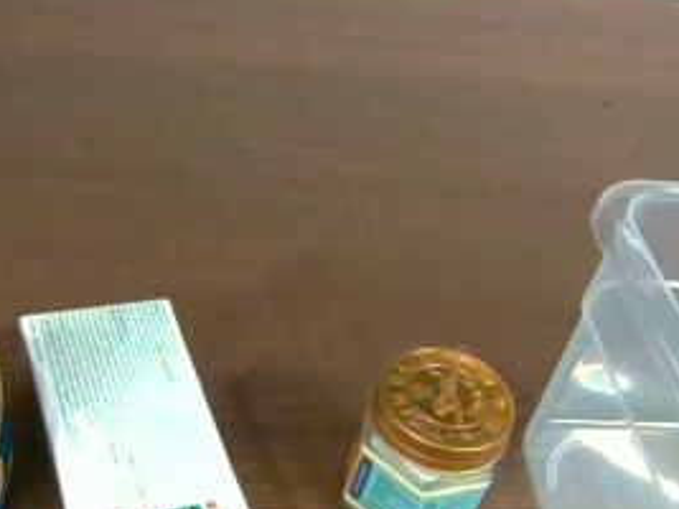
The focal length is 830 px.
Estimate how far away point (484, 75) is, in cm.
48.1
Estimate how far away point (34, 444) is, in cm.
27.0
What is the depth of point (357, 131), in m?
0.424
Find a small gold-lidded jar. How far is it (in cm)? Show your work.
Pixel: (436, 426)
Opposite edges: (365, 425), (497, 470)
Size in pixels = sqrt((497 - 365)^2 + (470 - 425)^2) = 139 px
Real size: about 3.9 cm
Depth = focal length * real size / size in pixels = 830 * 3.9 / 139 = 23.3 cm
